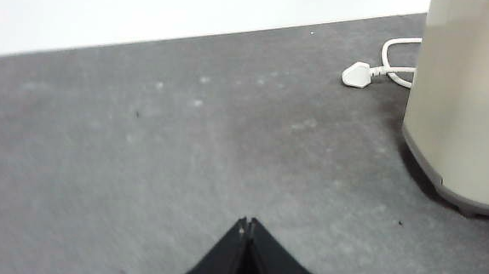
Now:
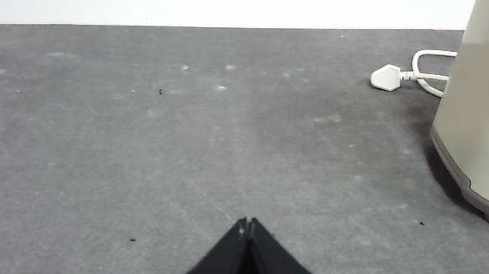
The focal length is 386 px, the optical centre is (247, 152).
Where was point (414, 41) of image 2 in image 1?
[382, 30]
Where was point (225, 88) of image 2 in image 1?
[201, 103]
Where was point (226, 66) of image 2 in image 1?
[200, 79]
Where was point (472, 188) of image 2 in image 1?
[444, 185]
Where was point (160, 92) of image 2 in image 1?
[137, 114]
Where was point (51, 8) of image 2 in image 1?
[19, 37]
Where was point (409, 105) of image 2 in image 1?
[381, 100]
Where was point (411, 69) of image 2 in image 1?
[380, 62]
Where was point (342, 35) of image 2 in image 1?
[312, 33]
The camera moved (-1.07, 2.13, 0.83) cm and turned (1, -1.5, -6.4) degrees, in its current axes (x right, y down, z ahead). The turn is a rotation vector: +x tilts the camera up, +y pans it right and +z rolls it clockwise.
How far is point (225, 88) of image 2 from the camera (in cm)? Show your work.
In image 1: (201, 103)
Lens distortion: small
Corrected for the turn = (201, 103) rotated by (-1, 1.5, 6.4) degrees = (217, 106)
Disparity in y = 106 - 88 = 18 px
Pixels from centre = 106 - 152 = -46 px
Depth = (focal length * move down - pixels from centre * move ahead) / disparity = (386 * 2.13 - (-46) * 0.83) / 18 = (822.18 - (-38.18)) / 18 = 860.36 / 18 = 47.8 cm
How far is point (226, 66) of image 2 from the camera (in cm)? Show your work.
In image 1: (200, 79)
Lens distortion: small
Corrected for the turn = (200, 79) rotated by (-1, 1.5, 6.4) degrees = (218, 82)
Disparity in y = 82 - 66 = 16 px
Pixels from centre = 82 - 152 = -70 px
Depth = (focal length * move down - pixels from centre * move ahead) / disparity = (386 * 2.13 - (-70) * 0.83) / 16 = (822.18 - (-58.1)) / 16 = 880.28 / 16 = 55.0 cm
